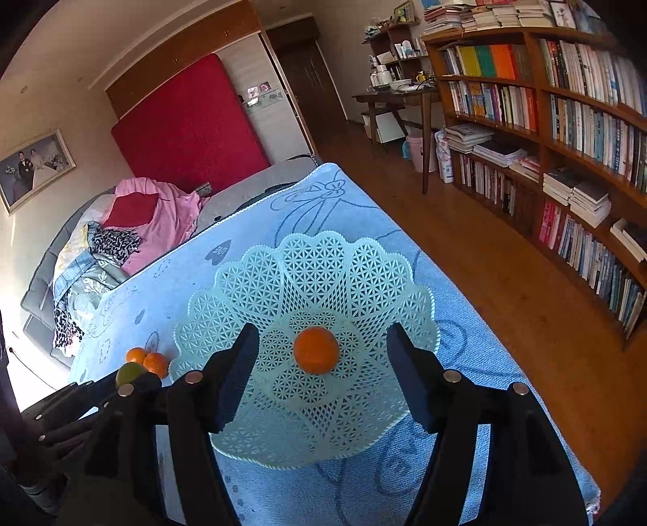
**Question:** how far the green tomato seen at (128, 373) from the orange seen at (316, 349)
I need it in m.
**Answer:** 0.162 meters

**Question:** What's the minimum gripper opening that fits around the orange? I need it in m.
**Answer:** 0.038 meters

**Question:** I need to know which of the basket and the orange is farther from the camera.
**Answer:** the basket

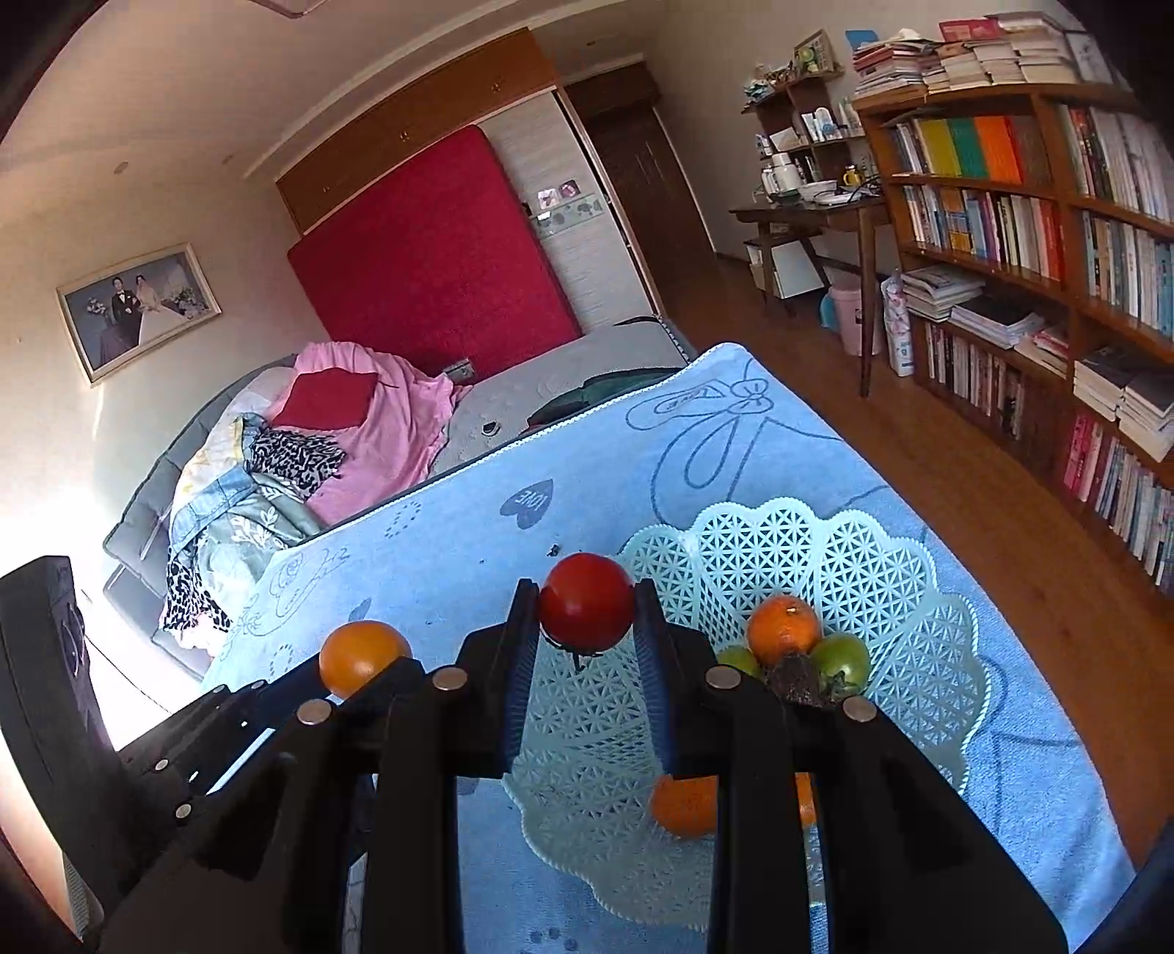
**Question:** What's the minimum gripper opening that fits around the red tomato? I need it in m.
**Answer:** 0.029 meters

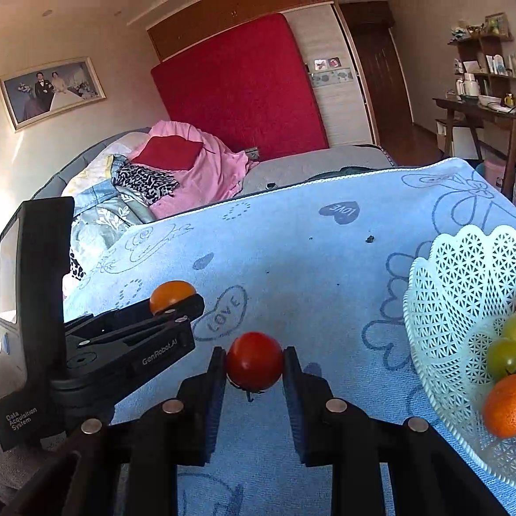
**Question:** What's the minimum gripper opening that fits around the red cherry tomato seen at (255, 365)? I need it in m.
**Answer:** 0.029 meters

